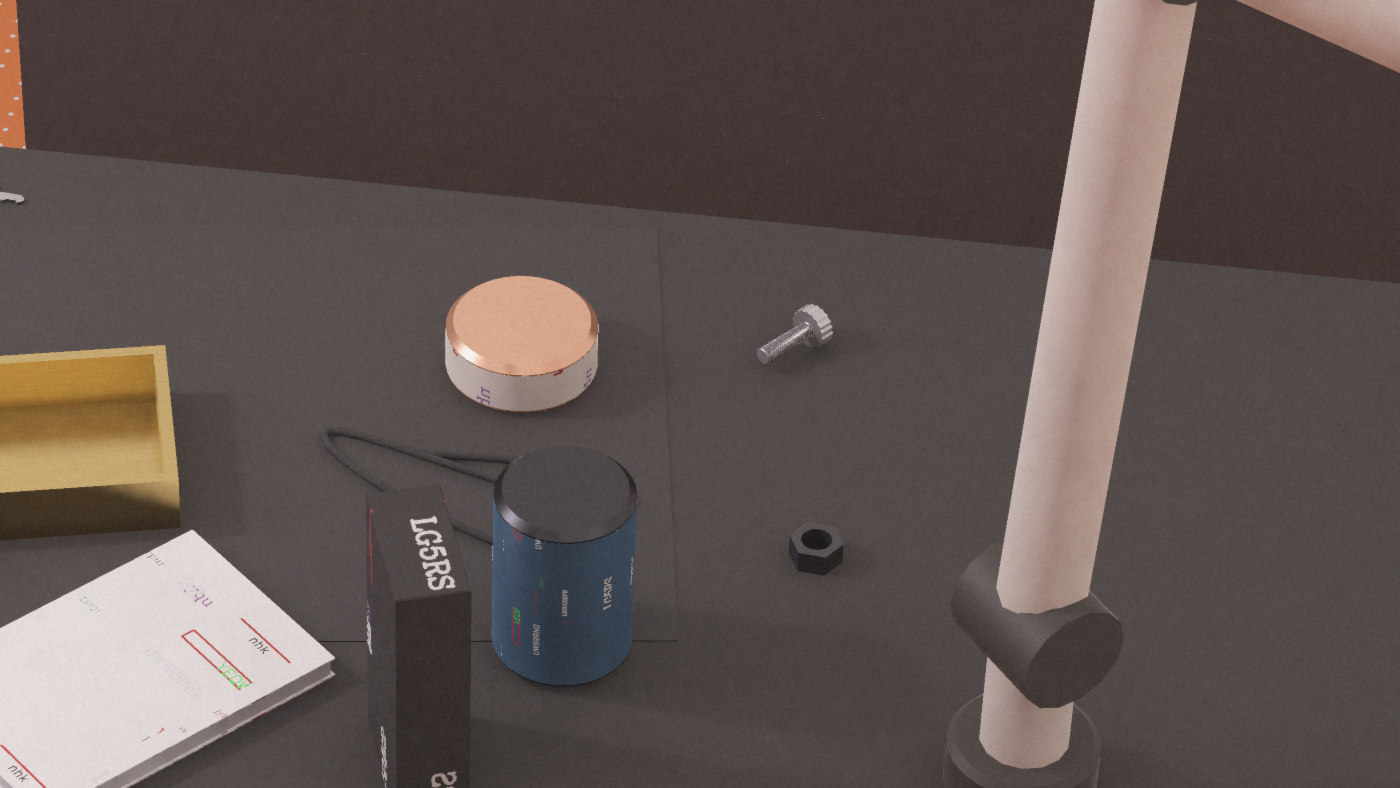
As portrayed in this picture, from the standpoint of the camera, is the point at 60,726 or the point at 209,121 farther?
the point at 209,121

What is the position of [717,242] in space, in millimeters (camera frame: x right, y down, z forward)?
(10, -88, 2960)

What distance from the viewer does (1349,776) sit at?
8.688 feet

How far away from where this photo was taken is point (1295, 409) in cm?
286.6

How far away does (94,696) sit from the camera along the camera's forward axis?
2640 millimetres

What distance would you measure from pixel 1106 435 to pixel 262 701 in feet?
1.584

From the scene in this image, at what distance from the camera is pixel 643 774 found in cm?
263.1

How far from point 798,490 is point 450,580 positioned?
1.141ft

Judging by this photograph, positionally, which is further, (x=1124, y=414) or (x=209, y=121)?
(x=209, y=121)

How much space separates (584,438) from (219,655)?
0.269 m

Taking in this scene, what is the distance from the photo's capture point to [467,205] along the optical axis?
297.8 cm

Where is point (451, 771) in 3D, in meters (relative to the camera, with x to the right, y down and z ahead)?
(-0.125, 0.190, 2.577)

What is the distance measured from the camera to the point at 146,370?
2821 millimetres

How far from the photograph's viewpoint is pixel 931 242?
2967mm

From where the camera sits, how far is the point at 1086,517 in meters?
2.491

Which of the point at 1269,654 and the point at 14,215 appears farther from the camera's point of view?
the point at 14,215

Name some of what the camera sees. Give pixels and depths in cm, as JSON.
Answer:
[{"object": "nut", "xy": [816, 540], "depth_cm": 276.3}, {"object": "can", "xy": [521, 344], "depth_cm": 283.0}]

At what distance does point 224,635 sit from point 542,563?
0.604ft
